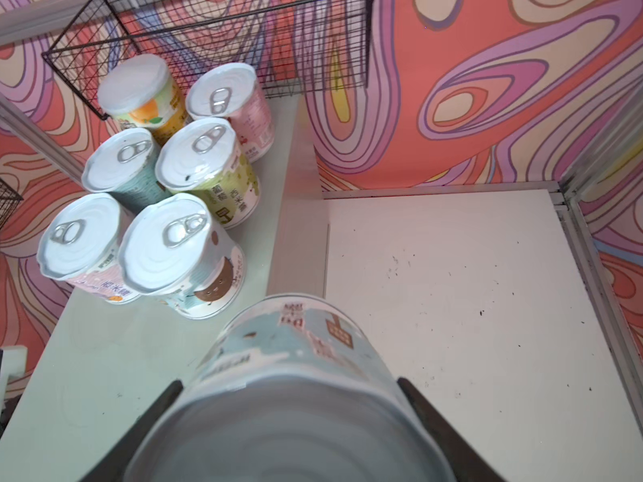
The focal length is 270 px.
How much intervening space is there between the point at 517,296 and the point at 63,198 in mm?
1091

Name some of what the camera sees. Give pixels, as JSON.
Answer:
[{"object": "pale blue can", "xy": [290, 342]}]

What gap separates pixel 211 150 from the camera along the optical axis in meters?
0.217

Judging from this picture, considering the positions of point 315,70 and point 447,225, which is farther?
point 447,225

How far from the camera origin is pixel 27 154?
577mm

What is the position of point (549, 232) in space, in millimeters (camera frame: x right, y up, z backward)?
(431, 16, -588)

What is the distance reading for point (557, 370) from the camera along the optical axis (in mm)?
482

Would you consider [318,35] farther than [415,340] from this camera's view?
No

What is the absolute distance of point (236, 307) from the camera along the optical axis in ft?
0.711

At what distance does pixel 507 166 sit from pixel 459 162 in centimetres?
9.9

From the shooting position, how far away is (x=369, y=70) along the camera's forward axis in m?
0.477

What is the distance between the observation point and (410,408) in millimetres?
83

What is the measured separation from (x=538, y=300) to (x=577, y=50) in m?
0.366

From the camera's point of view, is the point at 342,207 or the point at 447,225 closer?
the point at 447,225

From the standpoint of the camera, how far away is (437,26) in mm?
423

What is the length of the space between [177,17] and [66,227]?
38.7 centimetres

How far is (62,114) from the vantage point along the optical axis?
0.553m

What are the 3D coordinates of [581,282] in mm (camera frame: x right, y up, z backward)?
(444, -67, -539)
